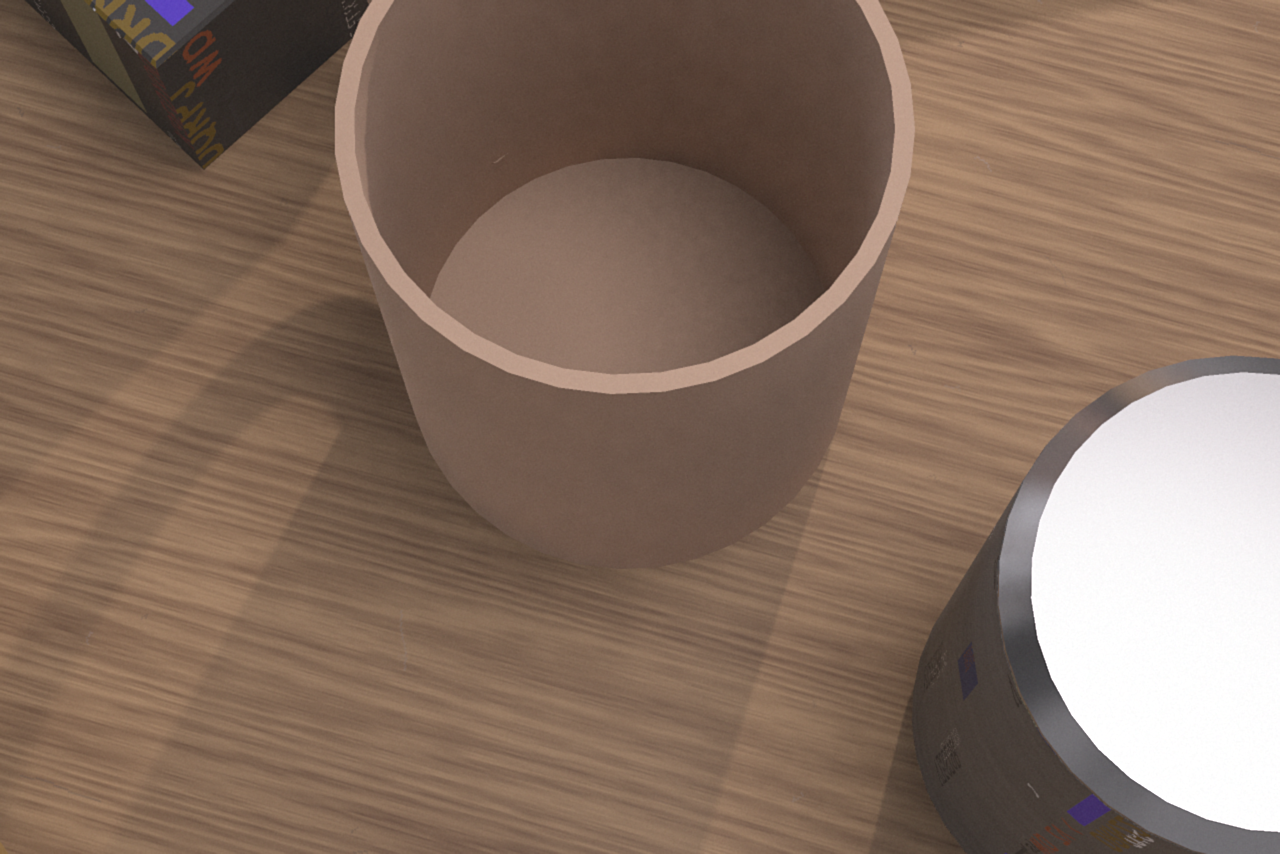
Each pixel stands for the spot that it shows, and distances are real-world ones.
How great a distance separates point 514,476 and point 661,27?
0.085 metres

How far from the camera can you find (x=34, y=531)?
16.40 inches

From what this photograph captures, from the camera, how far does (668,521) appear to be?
0.383m

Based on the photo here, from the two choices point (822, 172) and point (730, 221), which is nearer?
point (822, 172)

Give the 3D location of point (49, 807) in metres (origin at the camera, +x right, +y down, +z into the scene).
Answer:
(-0.111, 0.071, 0.400)

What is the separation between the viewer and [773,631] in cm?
41.0

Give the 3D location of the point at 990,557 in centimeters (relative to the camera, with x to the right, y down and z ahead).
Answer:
(5.2, 1.9, 31.8)

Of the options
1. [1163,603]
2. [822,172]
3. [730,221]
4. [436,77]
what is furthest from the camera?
[730,221]

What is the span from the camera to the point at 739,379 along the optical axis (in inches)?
12.46

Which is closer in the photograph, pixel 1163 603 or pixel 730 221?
pixel 1163 603

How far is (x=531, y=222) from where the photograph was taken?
1.416ft

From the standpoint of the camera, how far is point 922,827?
39.9 cm

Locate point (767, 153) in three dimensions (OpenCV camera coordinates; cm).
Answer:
(2.4, -5.2, 41.0)

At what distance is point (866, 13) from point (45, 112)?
7.67 inches

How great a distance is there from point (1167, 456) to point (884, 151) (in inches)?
2.68

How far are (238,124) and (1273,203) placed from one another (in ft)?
0.696

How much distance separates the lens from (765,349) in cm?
31.4

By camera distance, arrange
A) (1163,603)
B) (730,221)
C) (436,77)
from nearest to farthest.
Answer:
1. (1163,603)
2. (436,77)
3. (730,221)

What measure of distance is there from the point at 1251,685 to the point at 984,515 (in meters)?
0.124

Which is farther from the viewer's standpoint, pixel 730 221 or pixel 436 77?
pixel 730 221

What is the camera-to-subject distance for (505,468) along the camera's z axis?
367mm

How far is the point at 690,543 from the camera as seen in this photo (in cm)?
40.2

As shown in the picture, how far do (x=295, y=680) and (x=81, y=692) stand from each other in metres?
0.041
